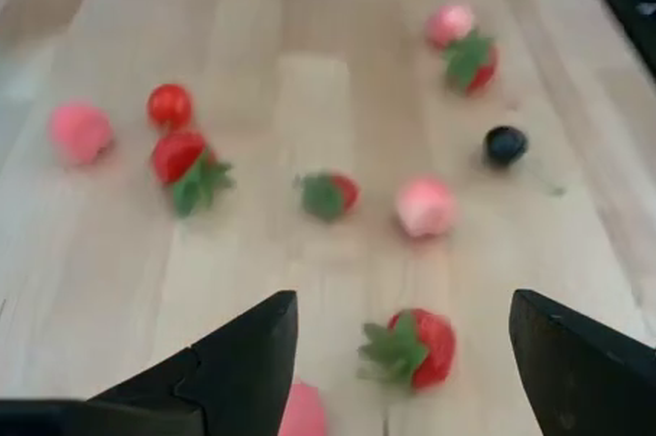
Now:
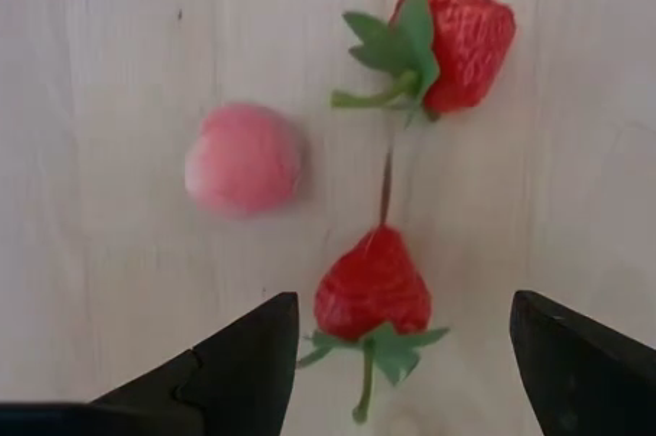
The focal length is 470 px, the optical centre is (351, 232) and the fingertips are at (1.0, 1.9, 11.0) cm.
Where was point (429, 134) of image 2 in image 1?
[411, 407]
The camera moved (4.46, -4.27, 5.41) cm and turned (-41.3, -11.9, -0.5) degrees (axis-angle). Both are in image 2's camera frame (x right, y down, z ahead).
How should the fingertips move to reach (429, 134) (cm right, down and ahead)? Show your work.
In image 1: (411, 407)
Lens distortion: small
With the camera's turn undone = (411, 407) rotated by (41.3, 11.9, 0.5) degrees = (519, 52)
Shift in x = 519 - 429 = 90 px
Pixels from centre = 519 - 351 = 168 px
Depth = (focal length * move right - pixels from centre * move ahead) / shift = (470 * 4.46 - 168 * 5.41) / 90 = (2096.2 - 908.88) / 90 = 1187.32 / 90 = 13.2 cm
Right of the camera = (x - centre x) * depth / focal length = (429 - 351) * 13.2 / 470 = 2.2 cm
Down from the camera = (y - centre y) * depth / focal length = (134 - 232) * 13.2 / 470 = -2.8 cm
Offset = (right, down, depth) - fingertips = (2.2, -2.8, 13.2) - (1.0, 1.9, 11.0) = (1.2, -4.7, 2.2) cm
Between the fingers? no
